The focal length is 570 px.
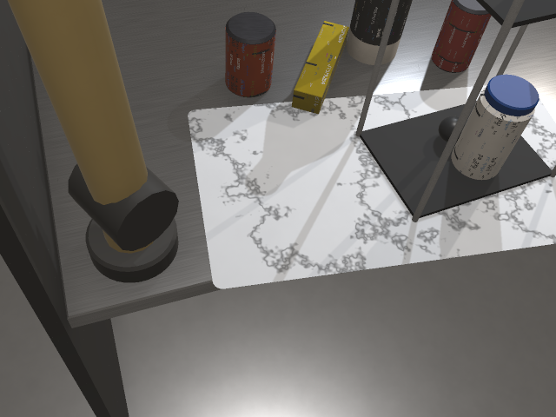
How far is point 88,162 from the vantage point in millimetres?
542

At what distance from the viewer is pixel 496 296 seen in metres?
1.603

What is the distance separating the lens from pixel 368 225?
776 millimetres

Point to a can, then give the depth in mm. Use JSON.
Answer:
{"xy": [249, 54], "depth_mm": 831}

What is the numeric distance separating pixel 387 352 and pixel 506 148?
83.8 centimetres

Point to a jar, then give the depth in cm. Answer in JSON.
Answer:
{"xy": [494, 126], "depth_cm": 74.4}

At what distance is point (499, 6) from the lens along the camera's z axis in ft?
1.802

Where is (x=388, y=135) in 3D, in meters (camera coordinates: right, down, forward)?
(0.168, -0.111, 0.871)

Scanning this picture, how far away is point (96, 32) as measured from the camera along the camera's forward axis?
0.435 meters

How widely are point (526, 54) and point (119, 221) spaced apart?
2.618 ft

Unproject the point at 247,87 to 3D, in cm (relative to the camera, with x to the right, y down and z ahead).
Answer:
(-4.8, -18.6, 88.1)

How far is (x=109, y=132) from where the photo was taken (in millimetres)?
512

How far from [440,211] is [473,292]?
897 mm

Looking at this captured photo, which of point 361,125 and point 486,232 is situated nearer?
point 486,232

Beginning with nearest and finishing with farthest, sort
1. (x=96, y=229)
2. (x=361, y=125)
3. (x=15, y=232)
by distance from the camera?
(x=15, y=232) → (x=96, y=229) → (x=361, y=125)

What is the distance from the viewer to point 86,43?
432mm

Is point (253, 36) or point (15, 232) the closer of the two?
point (15, 232)

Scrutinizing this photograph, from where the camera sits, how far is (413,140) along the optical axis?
868mm

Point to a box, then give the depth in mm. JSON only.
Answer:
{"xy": [320, 68], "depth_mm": 903}

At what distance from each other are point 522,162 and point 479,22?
0.748ft
